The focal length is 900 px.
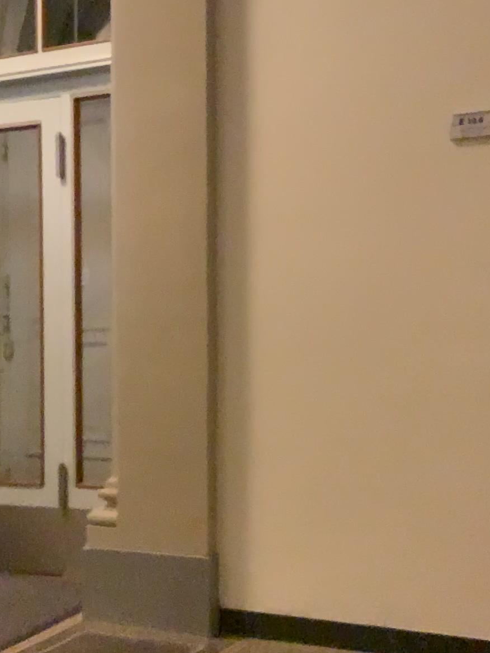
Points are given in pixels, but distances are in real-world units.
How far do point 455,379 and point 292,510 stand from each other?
2.40 feet

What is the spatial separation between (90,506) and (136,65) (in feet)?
6.29

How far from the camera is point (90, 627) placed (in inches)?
126

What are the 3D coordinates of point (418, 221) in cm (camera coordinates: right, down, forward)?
(57, -35, 301)

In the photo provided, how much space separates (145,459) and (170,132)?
1198 millimetres

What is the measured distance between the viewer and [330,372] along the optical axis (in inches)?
123

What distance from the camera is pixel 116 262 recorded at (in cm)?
339

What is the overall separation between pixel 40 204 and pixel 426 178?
189cm

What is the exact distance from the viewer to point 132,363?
11.0 feet

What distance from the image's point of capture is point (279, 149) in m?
3.22

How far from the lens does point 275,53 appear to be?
3.23 m

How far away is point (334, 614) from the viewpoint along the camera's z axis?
3.06 m

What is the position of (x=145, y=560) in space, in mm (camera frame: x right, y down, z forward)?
(-367, 862, 3282)

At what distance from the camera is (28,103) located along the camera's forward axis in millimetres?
4217

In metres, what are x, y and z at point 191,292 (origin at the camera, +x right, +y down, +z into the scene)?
(-0.19, -0.12, 3.25)

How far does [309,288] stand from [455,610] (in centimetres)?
119

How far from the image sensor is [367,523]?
9.98 feet
